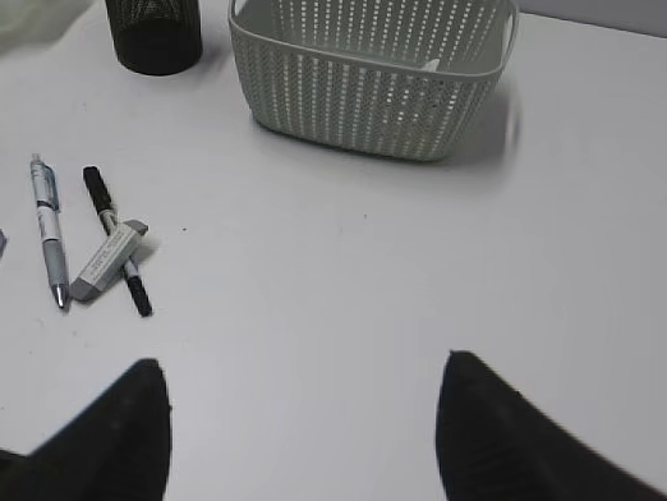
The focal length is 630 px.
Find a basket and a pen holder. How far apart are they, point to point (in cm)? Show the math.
Basket: at (372, 72), depth ≈ 42.1 cm
Pen holder: at (153, 22), depth ≈ 50.9 cm
Gap in the image plane ≈ 18.1 cm
Depth gap = 50.9 - 42.1 = 8.8 cm
Straight-line distance = √(gap in the image plane² + depth gap²) = √(18.1² + 8.8²) = 20.1 cm
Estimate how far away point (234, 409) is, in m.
0.355
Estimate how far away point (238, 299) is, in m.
0.401
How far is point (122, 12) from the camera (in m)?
0.505
